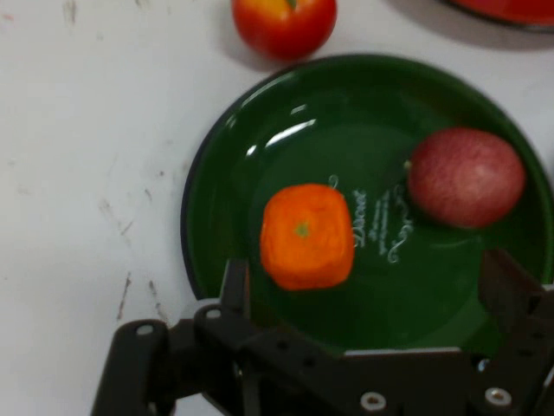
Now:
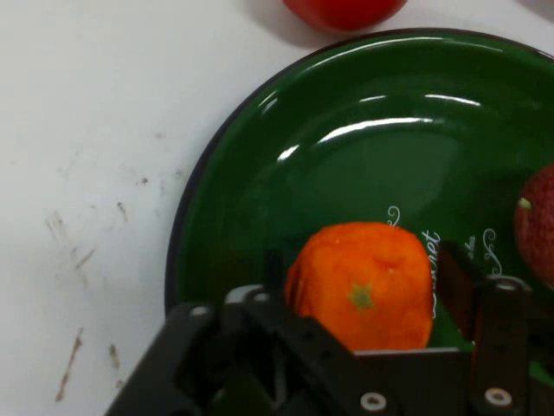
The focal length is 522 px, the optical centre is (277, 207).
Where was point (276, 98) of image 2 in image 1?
[243, 110]
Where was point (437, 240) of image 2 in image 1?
[361, 195]
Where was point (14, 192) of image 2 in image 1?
[75, 189]
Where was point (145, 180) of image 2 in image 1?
[162, 173]
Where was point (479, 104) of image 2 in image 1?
[384, 100]
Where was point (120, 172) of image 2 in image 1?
[144, 169]
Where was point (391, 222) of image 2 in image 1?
[331, 185]
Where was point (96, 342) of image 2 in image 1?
[140, 281]
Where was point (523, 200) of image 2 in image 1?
[407, 162]
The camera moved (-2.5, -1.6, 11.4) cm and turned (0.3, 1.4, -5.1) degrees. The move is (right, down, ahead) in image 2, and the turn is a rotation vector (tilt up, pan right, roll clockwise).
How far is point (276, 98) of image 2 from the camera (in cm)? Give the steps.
Match in image 1: (243, 110)
Lens distortion: small
Corrected for the turn = (243, 110) rotated by (-0.3, -1.4, 5.1) degrees = (239, 109)
Disparity in x = 239 - 276 = -37 px
Pixels from centre = 239 - 277 = -38 px
Depth = (focal length · move right - pixels from centre · move ahead) / disparity = (522 · (-2.5) - (-38) · 11.4) / (-37) = (-1305 - (-433.2)) / (-37) = -871.8 / (-37) = 23.6 cm
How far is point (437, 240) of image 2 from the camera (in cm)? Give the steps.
Match in image 1: (361, 195)
Lens distortion: small
Corrected for the turn = (361, 195) rotated by (-0.3, -1.4, 5.1) degrees = (349, 205)
Disparity in x = 349 - 437 = -88 px
Pixels from centre = 349 - 277 = 72 px
Depth = (focal length · move right - pixels from centre · move ahead) / disparity = (522 · (-2.5) - 72 · 11.4) / (-88) = (-1305 - 820.8) / (-88) = -2125.8 / (-88) = 24.2 cm
